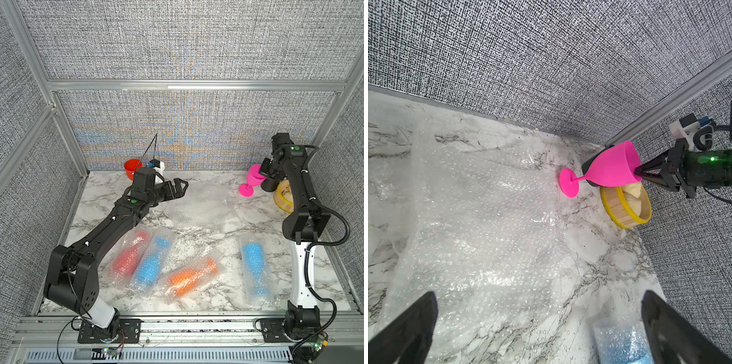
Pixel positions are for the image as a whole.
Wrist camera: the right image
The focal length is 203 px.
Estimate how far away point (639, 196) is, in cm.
61.3
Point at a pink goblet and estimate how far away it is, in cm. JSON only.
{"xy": [612, 167], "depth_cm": 41.9}
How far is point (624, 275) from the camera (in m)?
0.519
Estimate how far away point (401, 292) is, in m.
0.248
